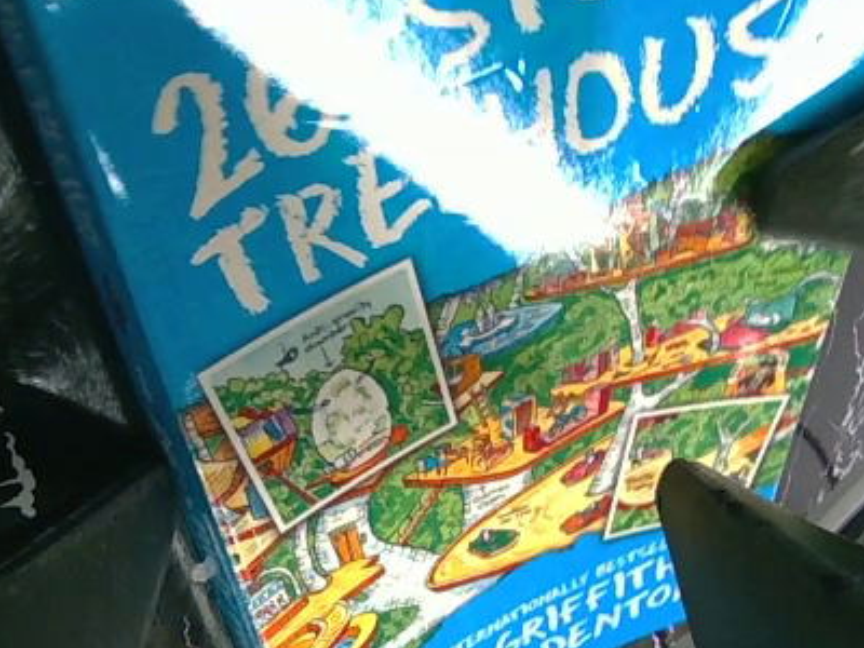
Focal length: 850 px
Q: Approach-axis distance from fingertips to the blue book at [392, 106], please. Give it in centimetres.
A: approximately 1.2 centimeters
Q: Which way, and how far, should the hand shift sideways to be centered on the blue book at [392, 106] (centimetres)?
A: 0.3 centimeters left
